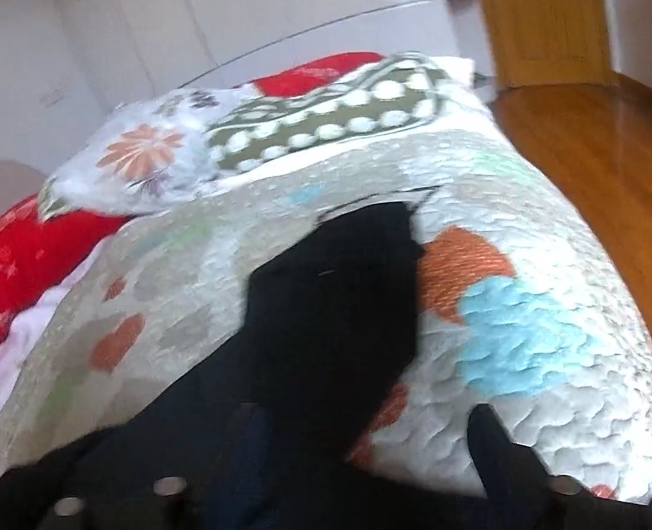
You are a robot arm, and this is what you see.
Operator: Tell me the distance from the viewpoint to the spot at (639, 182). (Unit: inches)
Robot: 40.7 inches.
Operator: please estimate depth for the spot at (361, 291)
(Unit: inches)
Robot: 10.5 inches.
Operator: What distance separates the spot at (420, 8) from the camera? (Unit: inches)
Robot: 61.6 inches.
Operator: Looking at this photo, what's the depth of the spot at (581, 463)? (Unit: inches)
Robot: 5.1 inches.
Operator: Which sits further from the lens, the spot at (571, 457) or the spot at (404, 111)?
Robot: The spot at (404, 111).
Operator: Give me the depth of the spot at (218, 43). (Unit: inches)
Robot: 70.3 inches.
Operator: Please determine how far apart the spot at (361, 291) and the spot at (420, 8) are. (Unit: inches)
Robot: 76.1 inches.
